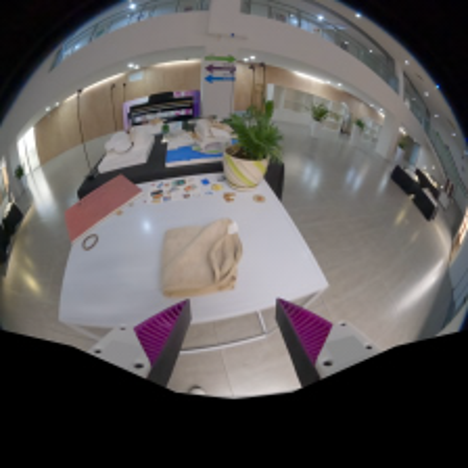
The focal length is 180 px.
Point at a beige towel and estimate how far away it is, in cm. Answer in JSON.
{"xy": [197, 260], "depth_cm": 45.9}
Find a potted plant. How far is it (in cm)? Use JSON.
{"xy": [245, 164], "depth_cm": 60.6}
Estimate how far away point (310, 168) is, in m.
2.816
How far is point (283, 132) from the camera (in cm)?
415.7
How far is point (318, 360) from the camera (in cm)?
6.5
